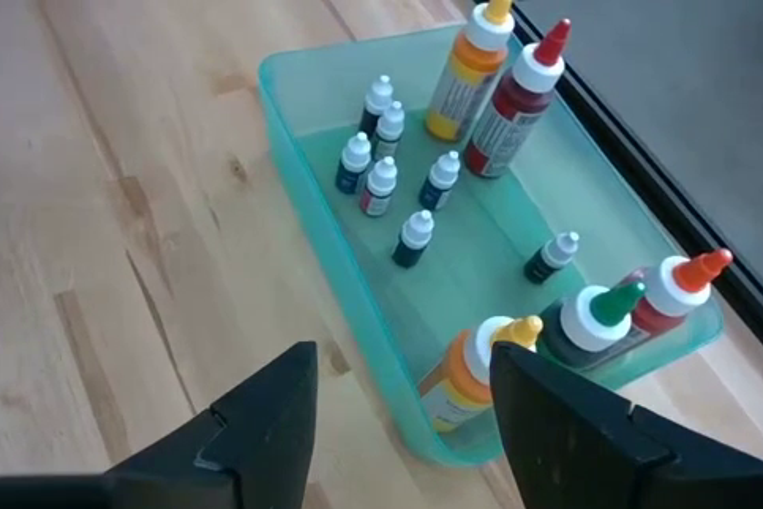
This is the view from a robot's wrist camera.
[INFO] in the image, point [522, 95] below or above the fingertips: above
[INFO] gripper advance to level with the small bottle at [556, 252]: 20 cm
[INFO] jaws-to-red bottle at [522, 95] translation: 8 cm to the right / 5 cm up / 24 cm forward
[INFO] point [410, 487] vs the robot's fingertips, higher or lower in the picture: lower
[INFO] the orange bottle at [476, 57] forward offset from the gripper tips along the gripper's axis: 25 cm
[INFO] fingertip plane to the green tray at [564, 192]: 28 cm
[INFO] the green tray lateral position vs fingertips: 13 cm to the right
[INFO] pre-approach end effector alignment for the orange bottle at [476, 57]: 6 cm to the right / 8 cm up
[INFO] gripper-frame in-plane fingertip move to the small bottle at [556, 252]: 10 cm to the right / 4 cm down
